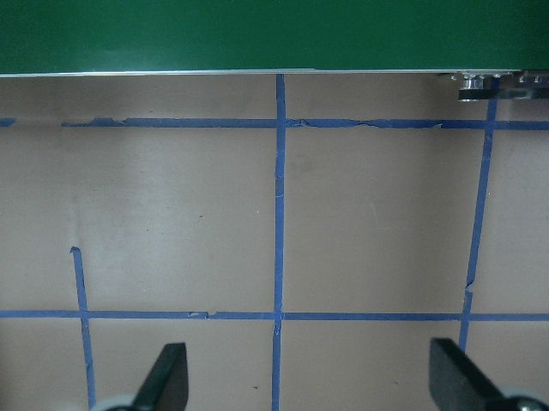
what is distance of the spot at pixel x=225, y=174 to the camera
Estimated at 465 millimetres.
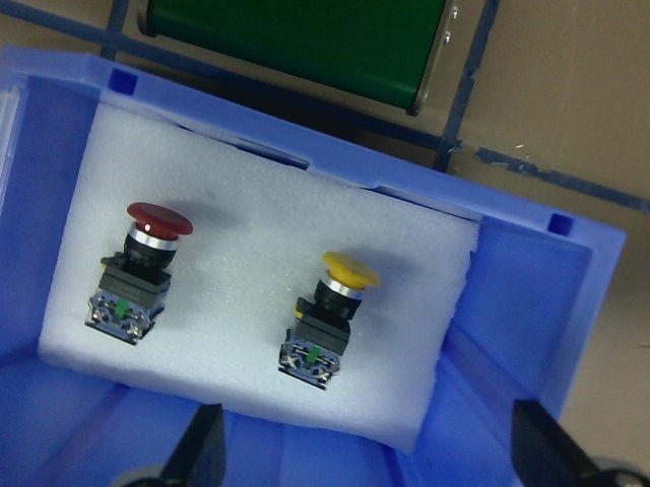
what is distance of the spot at pixel x=345, y=307 to the camera
Estimated at 284 millimetres.
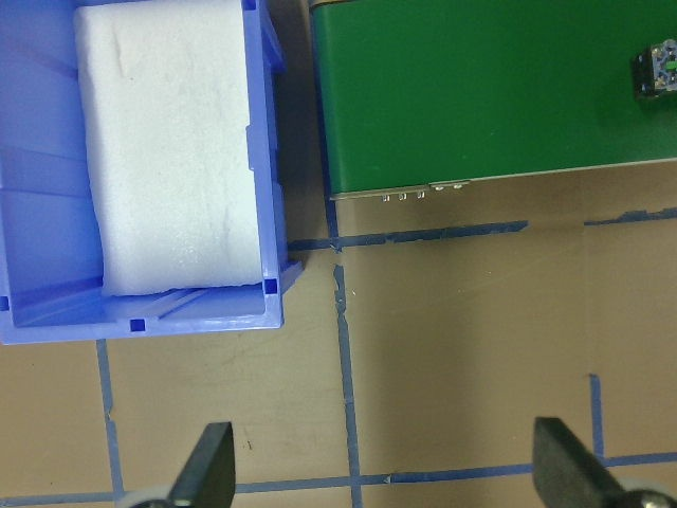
what is distance of the spot at pixel x=397, y=249 to the camera
Estimated at 472 millimetres.
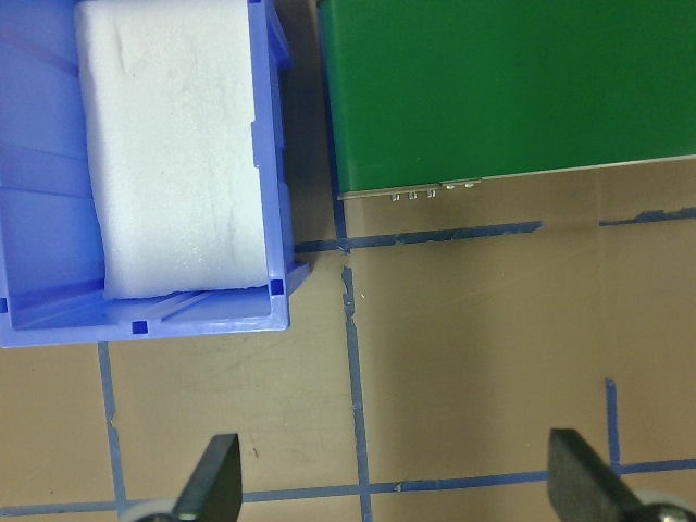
what is distance of the spot at pixel x=221, y=344 to the camera
Estimated at 482 millimetres.
